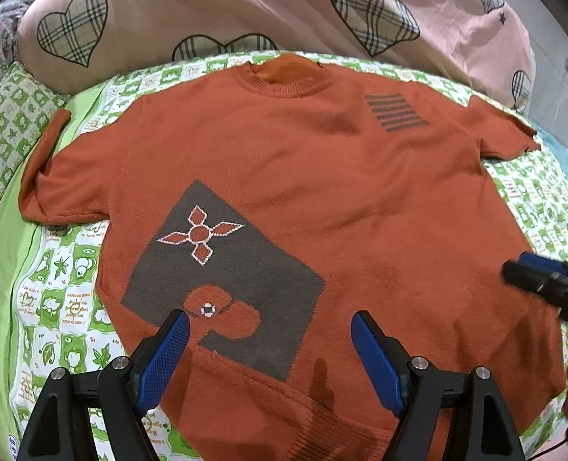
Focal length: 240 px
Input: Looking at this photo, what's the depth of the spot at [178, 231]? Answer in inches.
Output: Maybe 8.3in.
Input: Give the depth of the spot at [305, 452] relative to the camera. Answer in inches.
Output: Looks like 4.6in.
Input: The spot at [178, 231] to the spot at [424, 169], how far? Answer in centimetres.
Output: About 28.8cm.
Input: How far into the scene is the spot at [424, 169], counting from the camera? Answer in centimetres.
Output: Approximately 26.4cm.
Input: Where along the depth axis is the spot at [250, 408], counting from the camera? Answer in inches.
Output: Looks like 5.3in.
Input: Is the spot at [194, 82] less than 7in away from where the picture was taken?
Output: no
